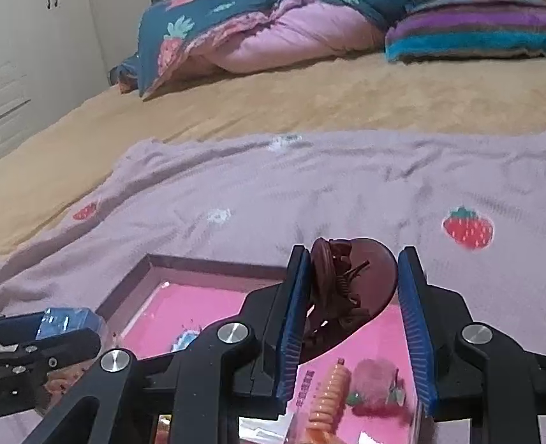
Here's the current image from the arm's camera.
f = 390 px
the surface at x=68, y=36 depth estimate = 2317 millimeters
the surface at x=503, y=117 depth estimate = 605 millimeters
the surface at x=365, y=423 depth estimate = 253 millimeters
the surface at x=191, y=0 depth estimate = 1316 millimeters
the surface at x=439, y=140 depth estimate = 564 millimeters
